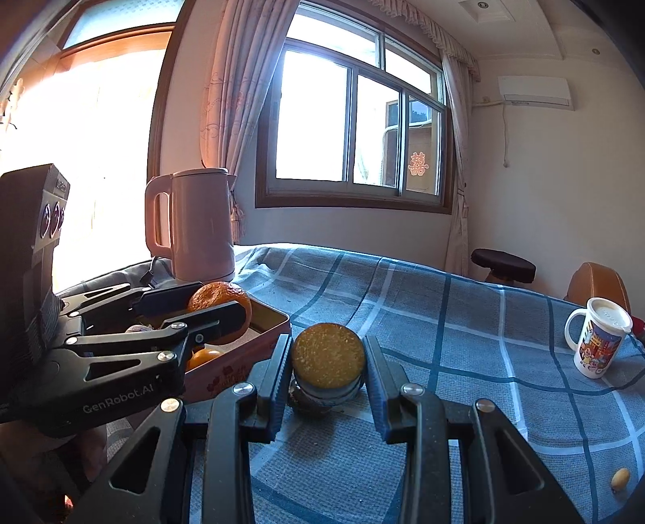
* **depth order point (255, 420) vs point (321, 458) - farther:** Point (321, 458).
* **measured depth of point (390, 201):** 66.3 in.
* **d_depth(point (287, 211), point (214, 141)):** 15.5 in.
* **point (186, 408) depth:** 2.7 in.
